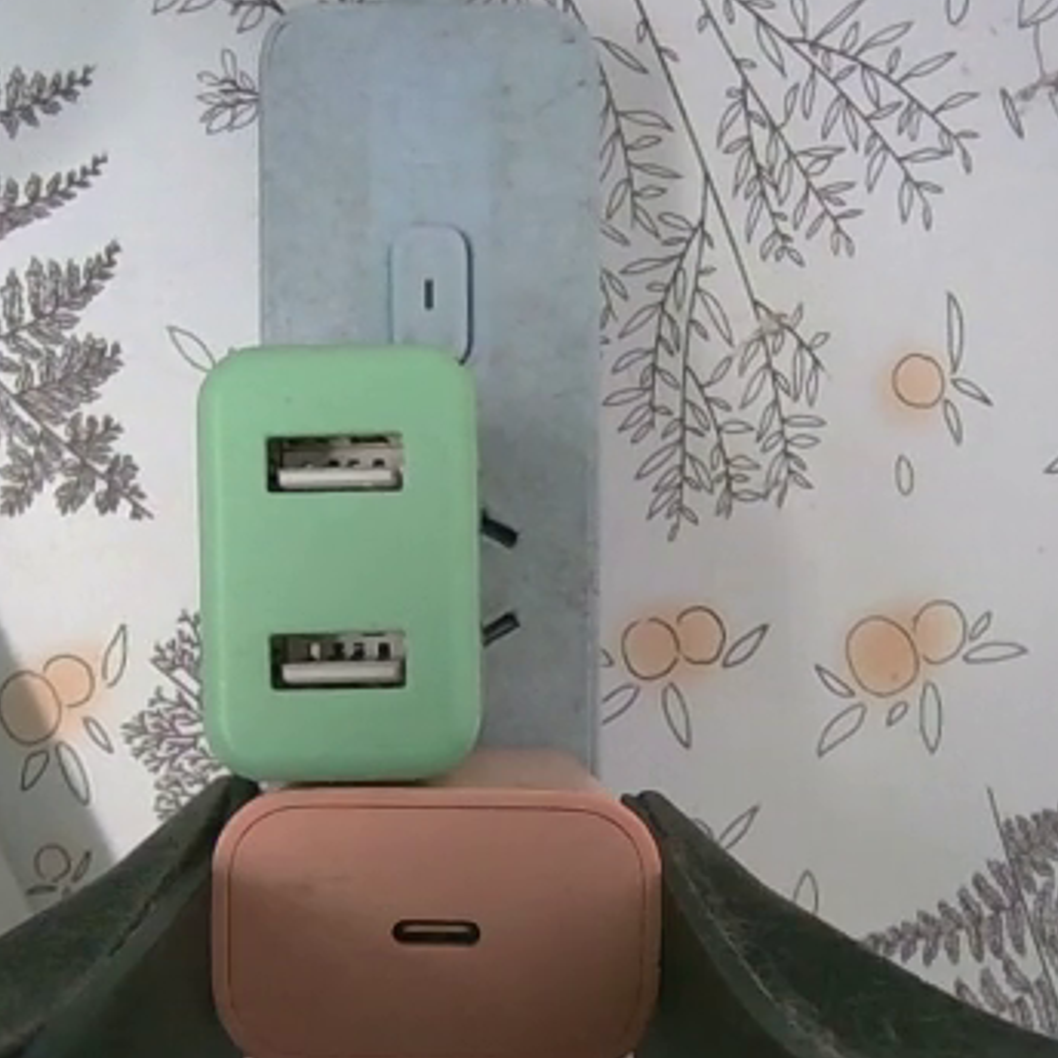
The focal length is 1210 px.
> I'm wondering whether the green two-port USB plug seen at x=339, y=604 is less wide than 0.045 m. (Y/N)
Y
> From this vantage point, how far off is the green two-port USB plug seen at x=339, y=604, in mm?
That's 110 mm.
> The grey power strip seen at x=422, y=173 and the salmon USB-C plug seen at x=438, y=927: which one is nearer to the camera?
I'd say the salmon USB-C plug.
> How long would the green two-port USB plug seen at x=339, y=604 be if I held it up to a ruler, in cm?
4.0 cm.
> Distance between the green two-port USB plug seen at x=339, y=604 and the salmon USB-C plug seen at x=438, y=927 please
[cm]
roughly 3.1 cm
